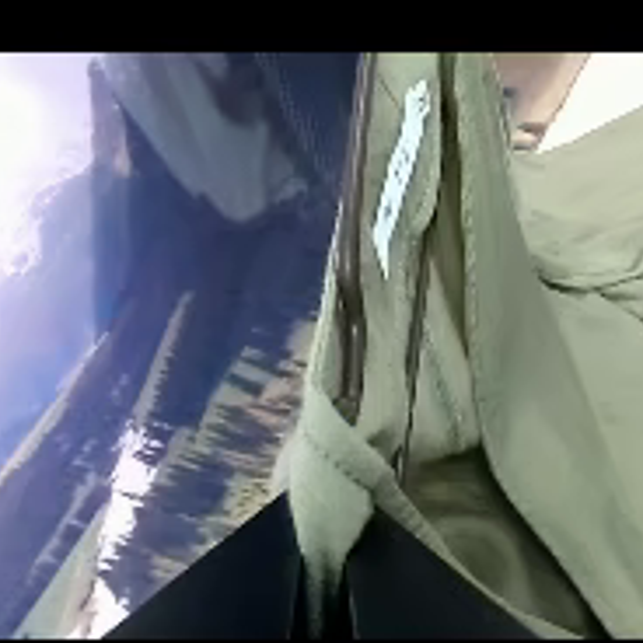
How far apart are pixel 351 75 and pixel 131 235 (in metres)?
0.233

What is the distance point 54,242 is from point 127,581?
0.285 m

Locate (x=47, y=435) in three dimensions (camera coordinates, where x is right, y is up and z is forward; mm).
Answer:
(-184, -76, 557)

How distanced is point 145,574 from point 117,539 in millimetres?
31

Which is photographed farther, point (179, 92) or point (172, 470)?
point (179, 92)

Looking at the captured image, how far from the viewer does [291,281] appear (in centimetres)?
59.6

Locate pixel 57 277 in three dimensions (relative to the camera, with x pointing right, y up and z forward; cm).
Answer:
(-19.9, 3.3, 63.2)

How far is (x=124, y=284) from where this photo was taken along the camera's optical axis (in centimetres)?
61.9

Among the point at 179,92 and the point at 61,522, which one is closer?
the point at 61,522

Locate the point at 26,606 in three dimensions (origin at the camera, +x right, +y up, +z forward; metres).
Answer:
(-0.177, -0.171, 0.492)

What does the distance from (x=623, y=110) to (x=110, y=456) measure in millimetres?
452

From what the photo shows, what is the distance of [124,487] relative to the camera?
1.726ft

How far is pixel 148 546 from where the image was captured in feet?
1.641

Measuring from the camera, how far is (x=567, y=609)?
16.33 inches

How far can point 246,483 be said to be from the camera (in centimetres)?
51.2

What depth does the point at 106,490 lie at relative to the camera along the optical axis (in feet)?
1.727

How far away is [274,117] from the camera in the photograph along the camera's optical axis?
699mm

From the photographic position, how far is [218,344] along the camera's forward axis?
22.66 inches

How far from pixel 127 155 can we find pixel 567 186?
35.1 centimetres

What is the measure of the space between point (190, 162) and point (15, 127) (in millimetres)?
175
